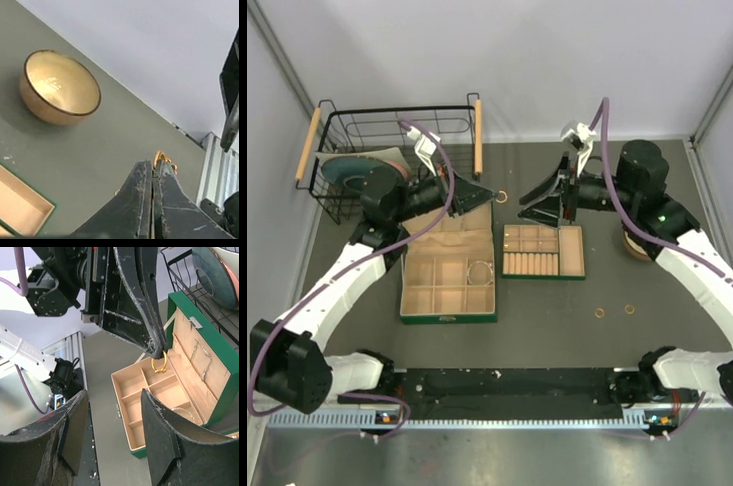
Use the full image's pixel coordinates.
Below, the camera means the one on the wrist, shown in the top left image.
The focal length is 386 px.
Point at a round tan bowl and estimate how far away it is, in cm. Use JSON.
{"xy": [59, 87], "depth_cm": 64.4}
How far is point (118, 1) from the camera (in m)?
0.784
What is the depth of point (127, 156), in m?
0.680
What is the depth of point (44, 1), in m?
0.820
